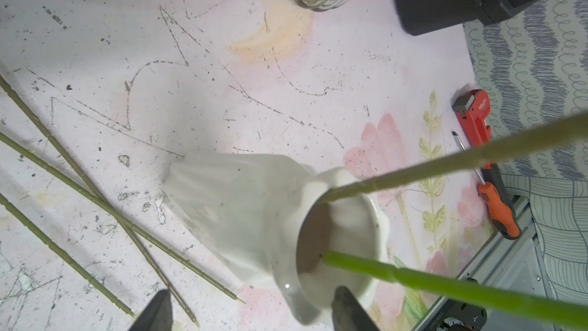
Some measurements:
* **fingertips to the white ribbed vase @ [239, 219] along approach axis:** 3 centimeters.
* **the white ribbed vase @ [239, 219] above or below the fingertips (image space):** Above.
